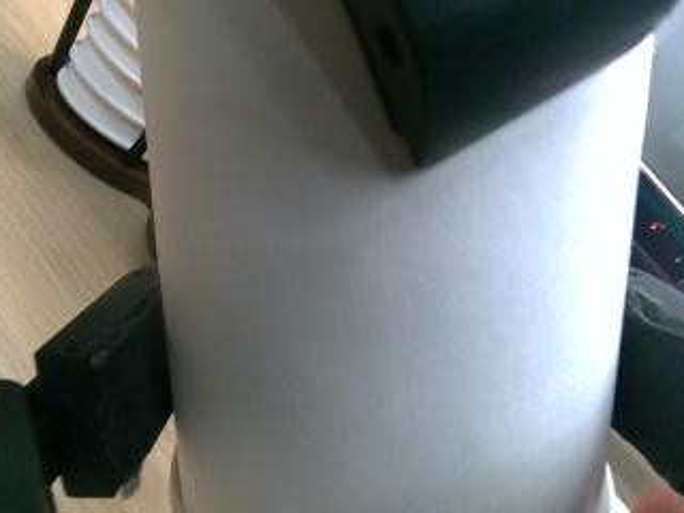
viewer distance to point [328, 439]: 2.2 inches
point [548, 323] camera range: 2.2 inches
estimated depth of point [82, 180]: 8.4 inches
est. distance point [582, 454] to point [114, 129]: 9.1 inches
